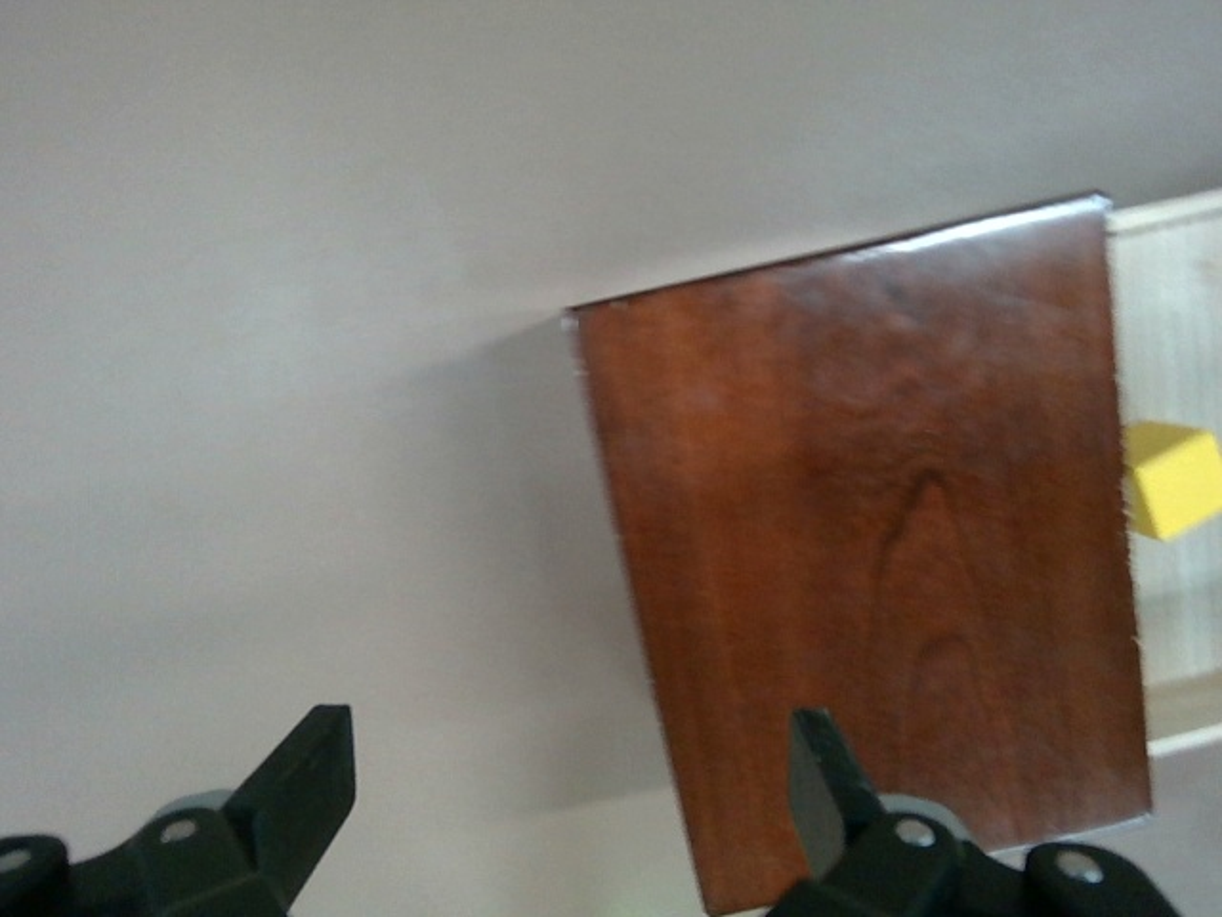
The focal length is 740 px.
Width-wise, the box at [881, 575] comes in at 10 inches.
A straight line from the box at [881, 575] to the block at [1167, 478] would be 8 inches long.
